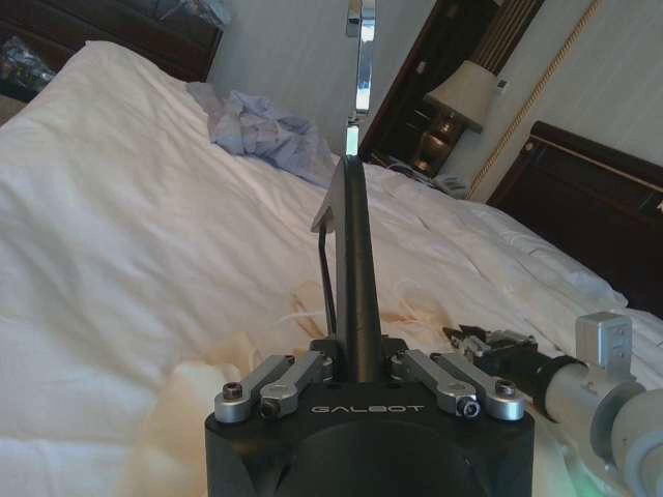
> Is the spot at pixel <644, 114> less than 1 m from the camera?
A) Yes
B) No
B) No
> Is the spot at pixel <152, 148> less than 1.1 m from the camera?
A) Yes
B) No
A) Yes
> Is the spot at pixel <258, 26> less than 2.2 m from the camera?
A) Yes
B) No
B) No
